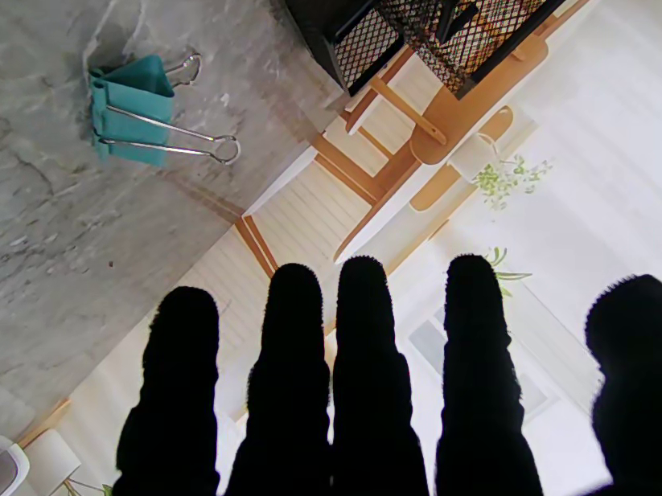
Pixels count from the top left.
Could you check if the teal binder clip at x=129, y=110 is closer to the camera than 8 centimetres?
No.

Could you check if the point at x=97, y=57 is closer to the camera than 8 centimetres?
No.

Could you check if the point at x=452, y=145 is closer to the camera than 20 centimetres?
No.

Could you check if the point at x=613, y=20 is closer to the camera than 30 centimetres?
No.

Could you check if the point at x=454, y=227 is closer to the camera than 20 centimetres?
No.

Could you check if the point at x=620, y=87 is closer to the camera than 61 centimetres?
Yes.

